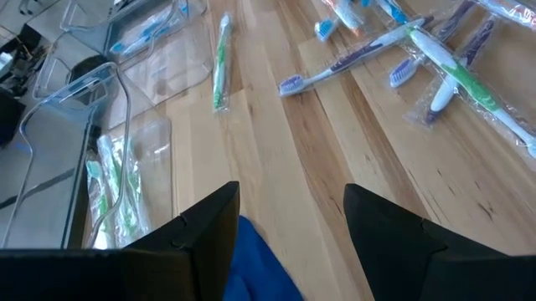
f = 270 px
The green toothbrush near (x=219, y=62) is the target. How far do I shift sideways and vertically to align? Report lengths in centimetres.
Answer:
8.6 centimeters left and 4.5 centimeters up
How much farther forward along the gripper's pointing direction is the green toothbrush near (x=219, y=62) than the fingertips? Report lengths in centimetres.
Answer:
32.7 centimeters
